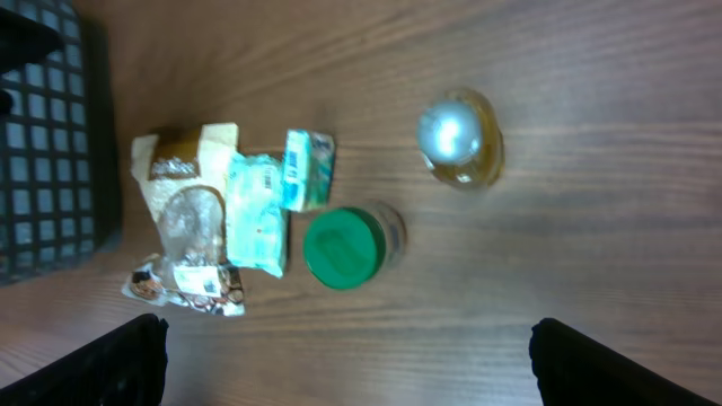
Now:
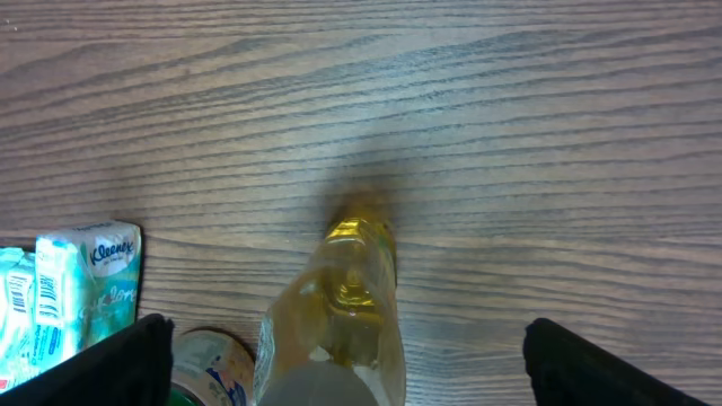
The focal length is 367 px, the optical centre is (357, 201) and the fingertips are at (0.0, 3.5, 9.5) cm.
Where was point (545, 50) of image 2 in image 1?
out of view
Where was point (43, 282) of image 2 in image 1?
[290, 156]
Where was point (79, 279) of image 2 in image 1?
[308, 154]
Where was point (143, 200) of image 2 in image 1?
[336, 121]
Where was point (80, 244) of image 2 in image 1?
[309, 133]
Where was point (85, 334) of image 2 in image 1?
[307, 192]
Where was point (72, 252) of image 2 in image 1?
[306, 136]
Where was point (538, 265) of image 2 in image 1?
[620, 145]
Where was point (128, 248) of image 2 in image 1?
[328, 147]
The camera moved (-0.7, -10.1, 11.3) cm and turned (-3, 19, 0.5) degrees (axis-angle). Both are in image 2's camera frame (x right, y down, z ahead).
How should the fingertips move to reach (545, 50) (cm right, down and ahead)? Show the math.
In image 1: out of view, so can't triangulate
Depth by eye ≈ 20.7 cm
Right of the camera = (x - centre x) * depth / focal length = (545 - 357) * 20.7 / 367 = 10.6 cm
Down from the camera = (y - centre y) * depth / focal length = (50 - 201) * 20.7 / 367 = -8.5 cm
From the fingertips = (right, down, depth) - fingertips = (10.6, -8.5, 20.7) - (0.0, 3.5, 9.5) = (10.6, -12.0, 11.2) cm
Between the fingers? no
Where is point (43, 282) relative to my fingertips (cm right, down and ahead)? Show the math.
In image 1: (290, 156)
Lens distortion: small
Without the rotation = (290, 156) rotated by (3, -19, -0.5) degrees = (149, 130)
Shift in y = 130 - 282 = -152 px
Pixels from centre = 130 - 201 = -71 px
Depth = (focal length * move down - pixels from centre * move ahead) / shift = (367 * (-10.1) - (-71) * 11.3) / (-152) = (-3706.7 - (-802.3)) / (-152) = -2904.4 / (-152) = 19.1 cm
Right of the camera ≈ -16.6 cm
Down from the camera ≈ 4.3 cm
From the fingertips = (right, down, depth) - fingertips = (-16.6, 4.3, 19.1) - (0.0, 3.5, 9.5) = (-16.6, 0.8, 9.6) cm
Between the fingers? no
